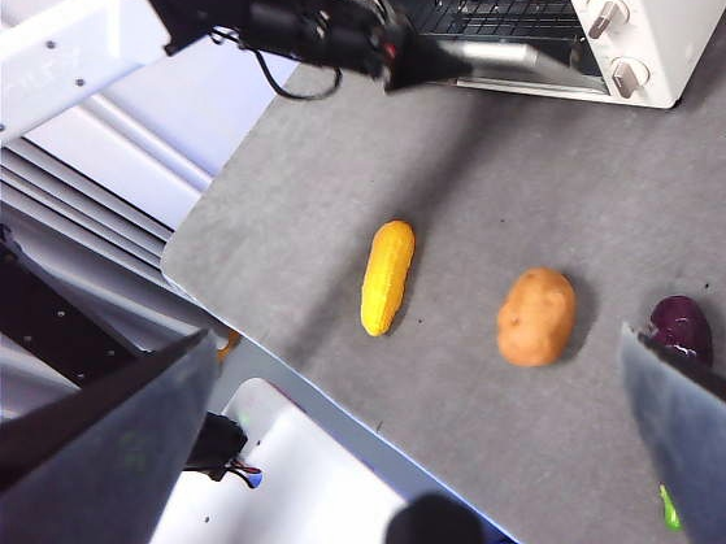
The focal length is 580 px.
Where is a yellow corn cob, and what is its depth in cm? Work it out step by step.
Location: (394, 242)
Edge pixels: (373, 335), (398, 221)
Apparent span = sqrt((398 - 373)^2 + (335 - 221)^2) = 117 px
True span: about 13.1 cm
Distance from the camera = focal length * true span / apparent span = 580 * 13.1 / 117 = 64.9 cm
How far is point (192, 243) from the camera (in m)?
0.906
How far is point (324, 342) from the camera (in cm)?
67.4
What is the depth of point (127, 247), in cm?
156.6
